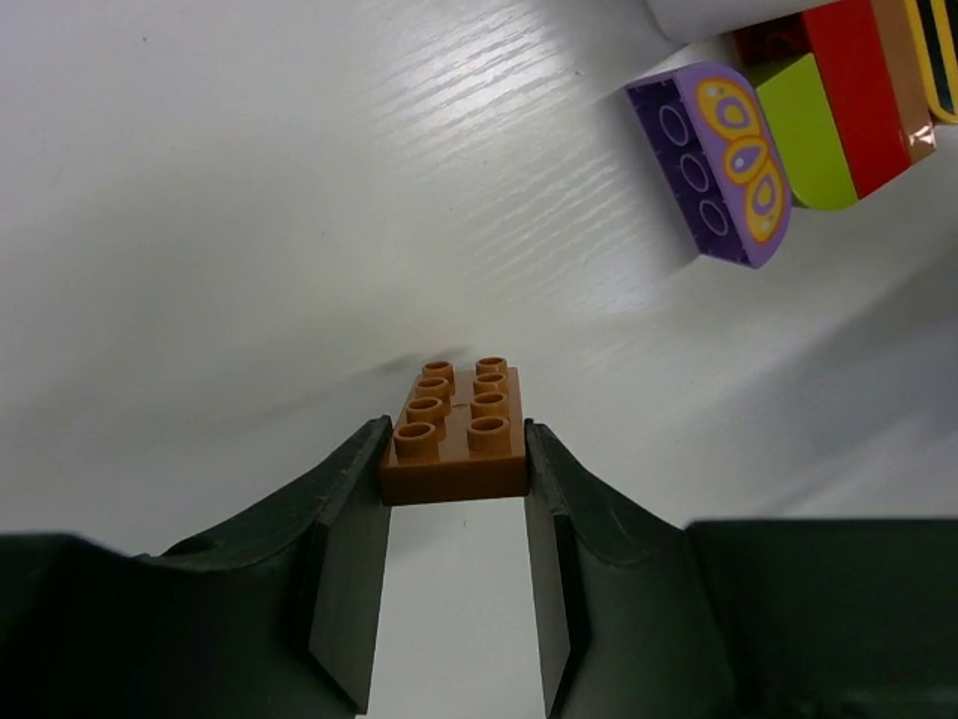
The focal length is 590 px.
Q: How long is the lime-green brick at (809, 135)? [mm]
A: 44 mm
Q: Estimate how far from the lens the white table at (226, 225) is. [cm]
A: 17.0 cm
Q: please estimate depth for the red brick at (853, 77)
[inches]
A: 6.4 in
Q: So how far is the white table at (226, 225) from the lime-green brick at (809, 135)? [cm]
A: 17.0 cm
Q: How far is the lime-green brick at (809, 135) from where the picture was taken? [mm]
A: 166 mm
